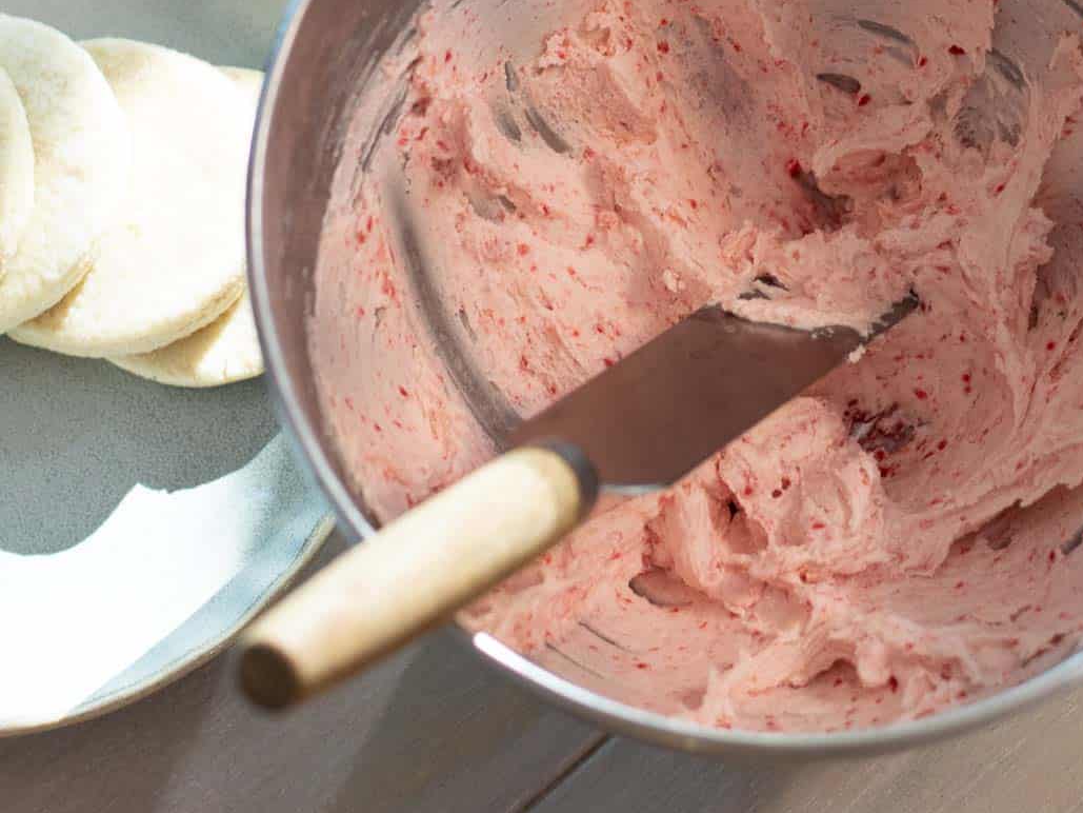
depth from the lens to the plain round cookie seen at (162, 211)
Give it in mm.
602 mm.

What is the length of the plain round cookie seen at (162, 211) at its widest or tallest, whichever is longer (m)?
0.069 m.

